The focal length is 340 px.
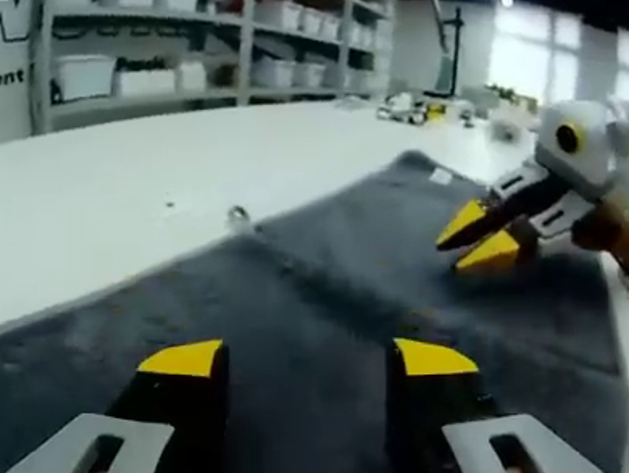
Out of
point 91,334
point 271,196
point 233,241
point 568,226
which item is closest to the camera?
point 91,334

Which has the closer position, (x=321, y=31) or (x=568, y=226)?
(x=568, y=226)

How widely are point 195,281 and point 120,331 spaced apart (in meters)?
0.071

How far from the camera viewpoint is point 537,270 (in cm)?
28.4

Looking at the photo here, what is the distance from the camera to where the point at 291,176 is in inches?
18.51

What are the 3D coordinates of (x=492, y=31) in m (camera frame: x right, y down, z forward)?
(3.201, -3.451, 4.602)

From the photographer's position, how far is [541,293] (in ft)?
0.824

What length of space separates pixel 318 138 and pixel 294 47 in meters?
3.531

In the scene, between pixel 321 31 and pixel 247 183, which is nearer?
pixel 247 183

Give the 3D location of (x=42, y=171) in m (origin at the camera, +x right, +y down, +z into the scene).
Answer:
(-0.418, -0.084, 0.397)

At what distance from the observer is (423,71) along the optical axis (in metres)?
5.123

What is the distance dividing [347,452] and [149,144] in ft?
2.006

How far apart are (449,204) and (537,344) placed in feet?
0.852

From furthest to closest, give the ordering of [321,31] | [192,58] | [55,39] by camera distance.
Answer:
[321,31], [192,58], [55,39]

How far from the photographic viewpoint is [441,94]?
1917 mm

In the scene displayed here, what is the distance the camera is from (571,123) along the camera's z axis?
20.2 cm

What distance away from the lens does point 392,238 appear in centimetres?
32.8

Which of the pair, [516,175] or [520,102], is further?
[520,102]

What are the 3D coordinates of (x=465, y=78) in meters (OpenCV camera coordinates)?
(2.745, -2.734, 5.219)

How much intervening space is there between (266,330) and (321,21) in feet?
11.384

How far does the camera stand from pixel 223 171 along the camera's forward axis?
467 millimetres

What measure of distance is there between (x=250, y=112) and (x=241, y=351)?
3.143 ft

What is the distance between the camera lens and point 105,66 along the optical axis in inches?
66.67
